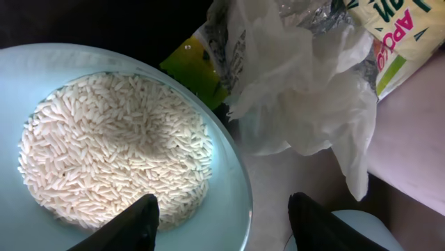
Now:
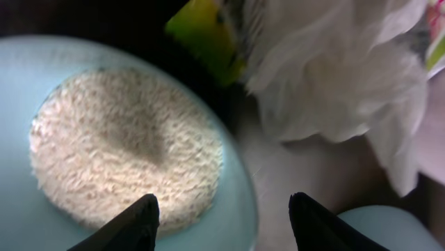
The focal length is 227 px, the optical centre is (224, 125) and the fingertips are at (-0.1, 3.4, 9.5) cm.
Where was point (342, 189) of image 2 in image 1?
[315, 195]
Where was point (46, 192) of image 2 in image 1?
[32, 189]
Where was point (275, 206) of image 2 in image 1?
[261, 208]
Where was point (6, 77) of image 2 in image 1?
[6, 81]
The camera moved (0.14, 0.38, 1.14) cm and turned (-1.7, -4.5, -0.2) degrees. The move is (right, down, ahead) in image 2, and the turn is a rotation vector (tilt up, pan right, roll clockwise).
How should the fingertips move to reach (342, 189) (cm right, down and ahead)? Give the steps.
Match in image 1: (315, 195)
Lens distortion: small
Corrected for the turn = (315, 195) rotated by (1.7, 4.5, 0.2) degrees = (335, 190)
Parallax in x = 335 - 342 = -7 px, too small to triangulate
Estimated depth ~ 12.7 cm
Right of the camera = (x - centre x) * depth / focal length = (342 - 224) * 12.7 / 227 = 6.6 cm
Down from the camera = (y - centre y) * depth / focal length = (189 - 125) * 12.7 / 227 = 3.6 cm
From the fingertips = (right, down, depth) - fingertips = (6.6, 3.6, 12.7) - (-0.1, 3.4, 9.5) = (6.7, 0.2, 3.2) cm
Between the fingers? no
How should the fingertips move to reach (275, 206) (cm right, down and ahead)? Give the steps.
Match in image 1: (261, 208)
Lens distortion: small
Corrected for the turn = (261, 208) rotated by (1.7, 4.5, 0.2) degrees = (279, 202)
Parallax in x = 279 - 275 = 4 px, too small to triangulate
Estimated depth ~ 13.2 cm
Right of the camera = (x - centre x) * depth / focal length = (275 - 224) * 13.2 / 227 = 3.0 cm
Down from the camera = (y - centre y) * depth / focal length = (206 - 125) * 13.2 / 227 = 4.7 cm
From the fingertips = (right, down, depth) - fingertips = (3.0, 4.7, 13.2) - (-0.1, 3.4, 9.5) = (3.1, 1.3, 3.7) cm
Between the fingers? no
